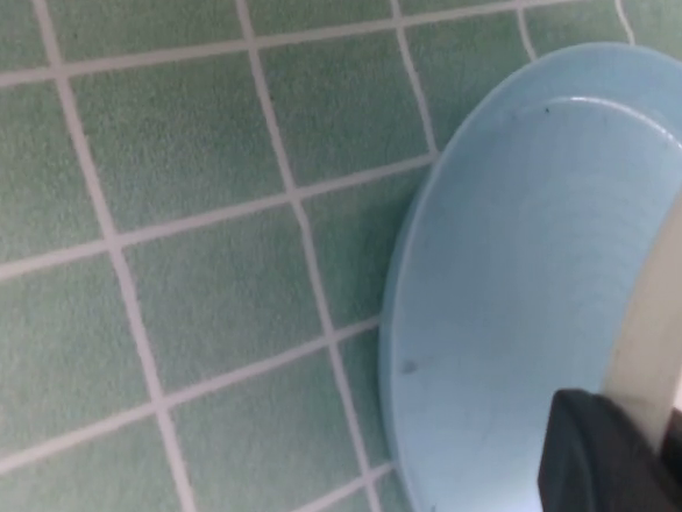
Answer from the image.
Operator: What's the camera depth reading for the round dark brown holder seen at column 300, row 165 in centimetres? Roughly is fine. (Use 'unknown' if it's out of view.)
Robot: unknown
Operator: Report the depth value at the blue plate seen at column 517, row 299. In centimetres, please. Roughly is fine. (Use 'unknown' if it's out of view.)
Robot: 19 centimeters
